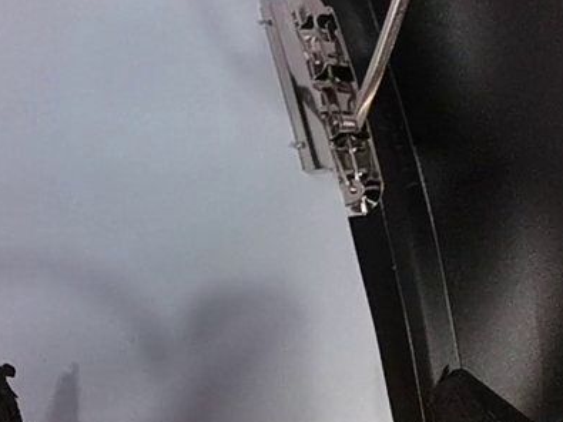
<question>For pointing straight at the metal clip at (310, 52), is the needed shift up or down in the camera frame?</question>
<answer>up</answer>
<question>Please check if the fingers are aligned to the sheet at (34, 171) within 3cm. Answer yes or no.</question>
<answer>No.</answer>
<question>How far ahead, along the approach direction, is the sheet at (34, 171) from the gripper fingers? In centimeters, please.</question>
<answer>8.4</answer>
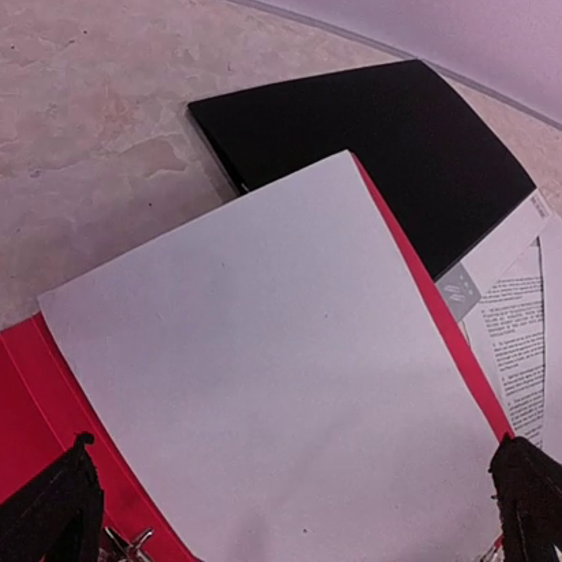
<question>How far ahead, along the approach direction, is the sheet at (259, 358) from the gripper fingers? In centimeters, please.</question>
<answer>13.5</answer>
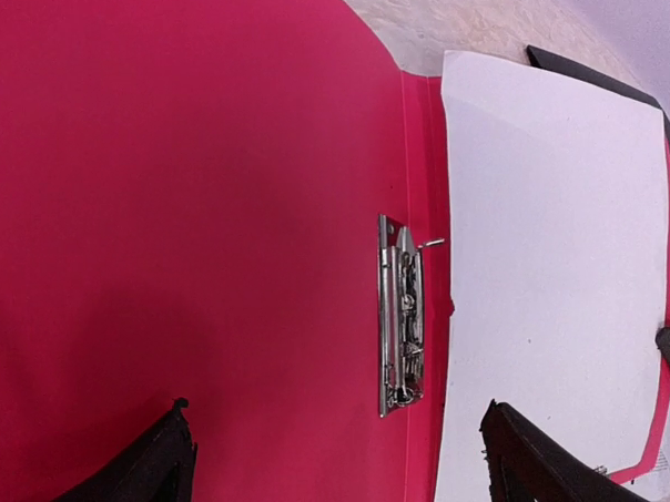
<question>How far ahead, along the approach direction, is the black cover at (542, 59) from the gripper fingers? In centimeters, please.</question>
<answer>27.4</answer>
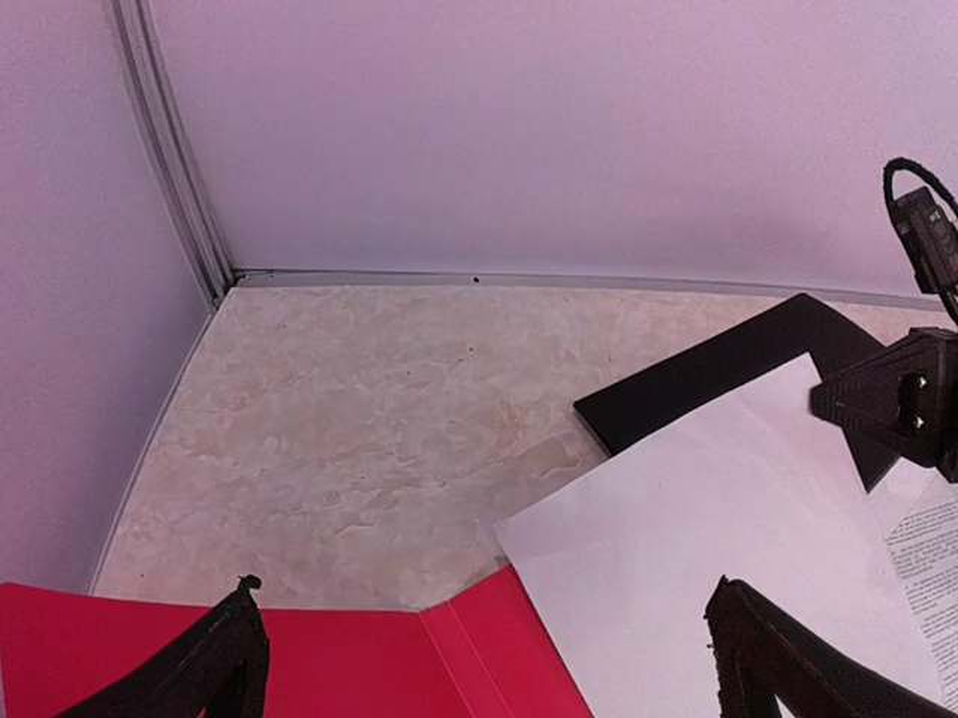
<question>How far ahead, along the approach direction, is the black cover at (623, 412) from the gripper fingers? In centimeters, please.</question>
<answer>27.0</answer>
